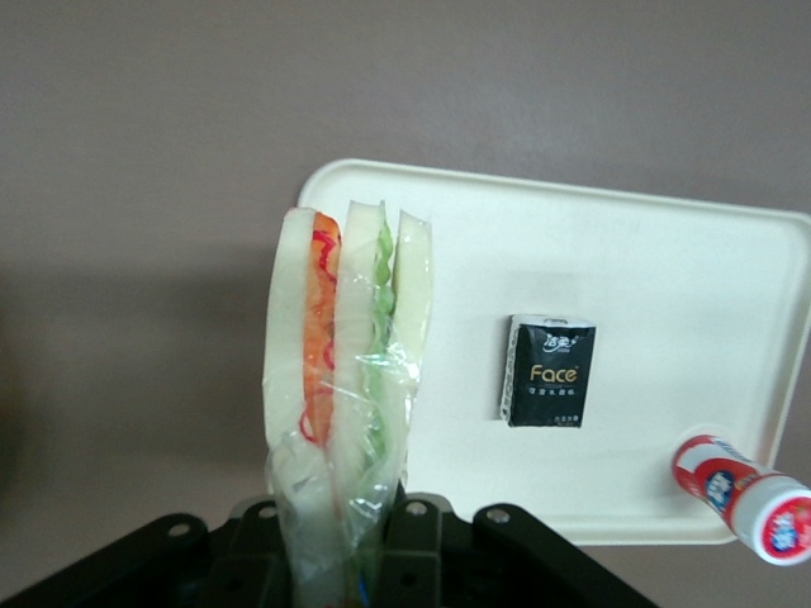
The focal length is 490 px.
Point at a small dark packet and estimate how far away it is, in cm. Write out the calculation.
Pixel: (550, 348)
Endpoints: (541, 424), (554, 317)
Apparent span = √((554 - 541)² + (424 - 317)²) = 108 px
Real span ≈ 7.6 cm
Distance = focal length × real span / apparent span = 490 × 7.6 / 108 = 34.5 cm
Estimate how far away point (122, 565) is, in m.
0.10
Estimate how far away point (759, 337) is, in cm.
37.8
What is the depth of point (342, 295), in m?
0.16
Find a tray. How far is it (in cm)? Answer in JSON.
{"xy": [693, 288], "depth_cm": 36.2}
